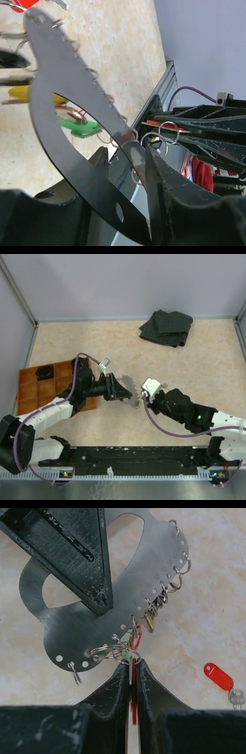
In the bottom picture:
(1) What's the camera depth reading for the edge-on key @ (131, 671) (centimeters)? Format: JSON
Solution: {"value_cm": 11.9}
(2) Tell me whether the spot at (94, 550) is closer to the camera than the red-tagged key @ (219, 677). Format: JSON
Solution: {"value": true}
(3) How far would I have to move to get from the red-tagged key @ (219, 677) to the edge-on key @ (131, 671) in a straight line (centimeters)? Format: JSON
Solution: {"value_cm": 23.2}
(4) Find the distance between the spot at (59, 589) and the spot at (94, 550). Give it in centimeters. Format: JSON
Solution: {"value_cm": 20.4}
